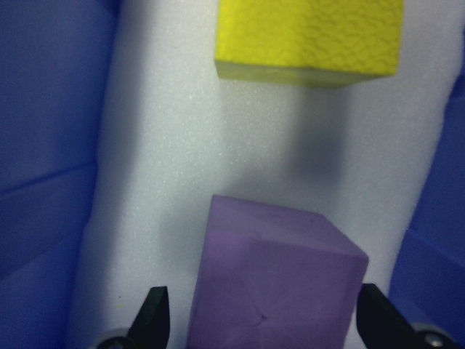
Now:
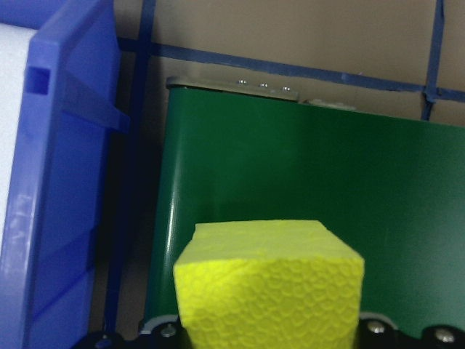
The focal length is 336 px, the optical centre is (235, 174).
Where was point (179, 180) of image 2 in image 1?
out of view
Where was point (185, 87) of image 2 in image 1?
out of view
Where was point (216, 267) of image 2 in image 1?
moved
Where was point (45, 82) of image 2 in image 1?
out of view
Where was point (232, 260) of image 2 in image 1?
moved
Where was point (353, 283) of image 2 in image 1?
moved
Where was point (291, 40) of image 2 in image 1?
out of view
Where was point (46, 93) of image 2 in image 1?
out of view
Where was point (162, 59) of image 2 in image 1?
out of view
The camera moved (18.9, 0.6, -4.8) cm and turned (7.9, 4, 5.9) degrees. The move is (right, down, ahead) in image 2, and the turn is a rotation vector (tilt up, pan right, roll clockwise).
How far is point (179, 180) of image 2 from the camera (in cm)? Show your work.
Same point in image 1: out of view, so can't triangulate
Estimated depth ≈ 19.7 cm
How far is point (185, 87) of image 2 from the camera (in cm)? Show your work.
Same point in image 1: out of view, so can't triangulate
Estimated depth ≈ 19.8 cm
